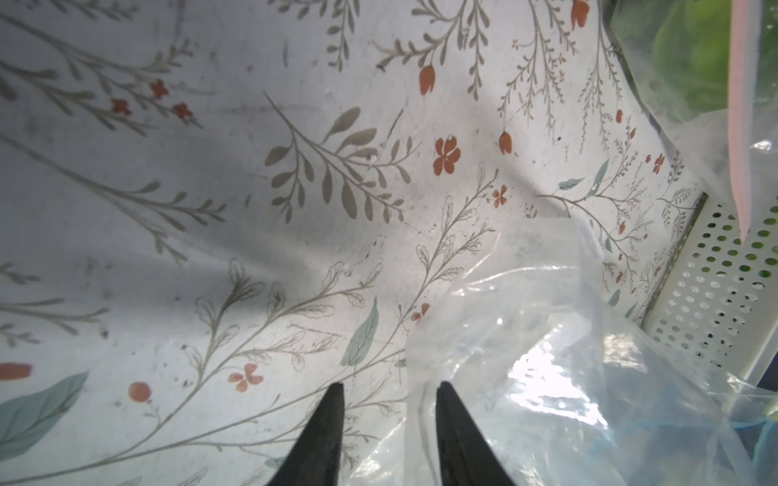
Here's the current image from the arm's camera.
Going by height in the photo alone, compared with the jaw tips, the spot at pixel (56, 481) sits lower.
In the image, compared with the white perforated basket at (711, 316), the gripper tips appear lower.
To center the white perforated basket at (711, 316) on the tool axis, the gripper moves 33.3 cm to the right and 10.1 cm down.
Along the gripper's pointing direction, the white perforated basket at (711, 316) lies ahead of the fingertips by 15.5 cm.
